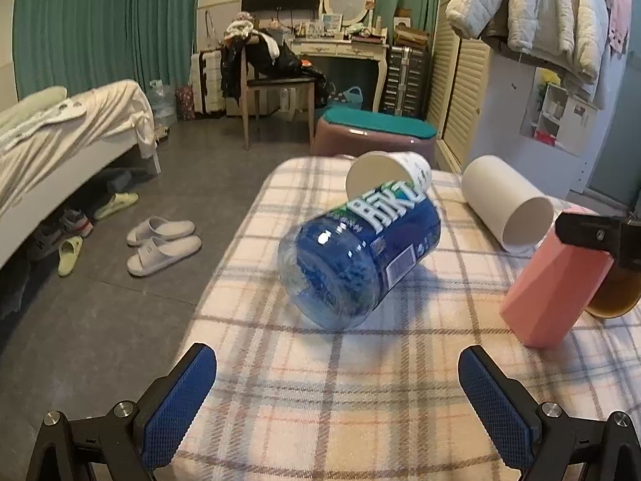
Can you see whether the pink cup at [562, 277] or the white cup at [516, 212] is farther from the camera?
The more distant is the white cup.
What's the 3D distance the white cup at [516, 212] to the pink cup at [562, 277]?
Just about 104 mm.
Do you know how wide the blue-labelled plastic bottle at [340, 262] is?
It measures about 59 mm.
